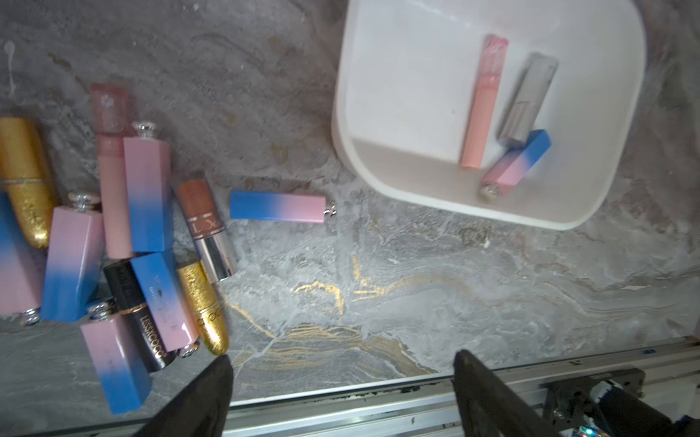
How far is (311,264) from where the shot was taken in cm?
21.5

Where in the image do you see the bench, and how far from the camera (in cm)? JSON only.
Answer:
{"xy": [378, 283], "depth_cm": 23.6}

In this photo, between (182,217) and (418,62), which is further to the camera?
(418,62)

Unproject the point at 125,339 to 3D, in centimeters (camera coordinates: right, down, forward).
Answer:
(-15.2, 7.6, 17.1)

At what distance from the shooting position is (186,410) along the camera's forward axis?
6.7 centimetres

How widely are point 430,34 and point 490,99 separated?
3.01 inches

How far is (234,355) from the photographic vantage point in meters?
0.21

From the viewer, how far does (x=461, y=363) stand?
0.287ft

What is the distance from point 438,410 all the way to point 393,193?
0.27 meters

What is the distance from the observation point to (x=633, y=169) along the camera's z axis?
30.7cm

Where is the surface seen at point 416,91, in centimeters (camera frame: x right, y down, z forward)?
(6.3, -10.7, 21.2)

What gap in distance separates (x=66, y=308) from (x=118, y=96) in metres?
0.13

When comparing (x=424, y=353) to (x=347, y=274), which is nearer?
(x=347, y=274)

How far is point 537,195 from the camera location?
244 millimetres

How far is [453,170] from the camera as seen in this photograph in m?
0.23

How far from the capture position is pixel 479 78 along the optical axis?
22.4 centimetres

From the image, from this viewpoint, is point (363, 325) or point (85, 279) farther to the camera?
point (363, 325)

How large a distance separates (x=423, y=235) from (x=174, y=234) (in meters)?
0.21
